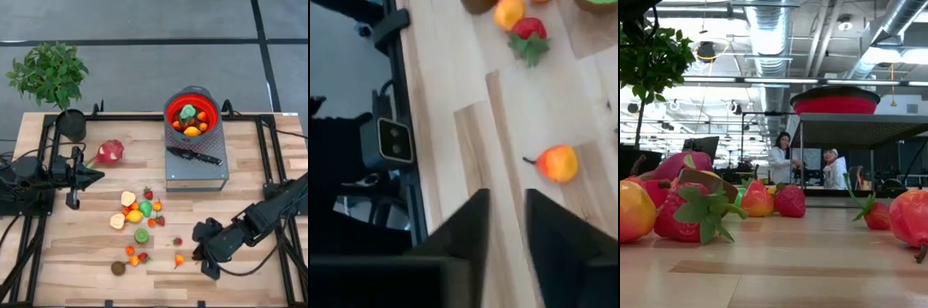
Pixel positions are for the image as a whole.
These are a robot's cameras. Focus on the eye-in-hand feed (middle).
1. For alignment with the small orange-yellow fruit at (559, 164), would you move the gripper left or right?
right
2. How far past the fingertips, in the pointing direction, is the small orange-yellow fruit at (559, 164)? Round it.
4 inches
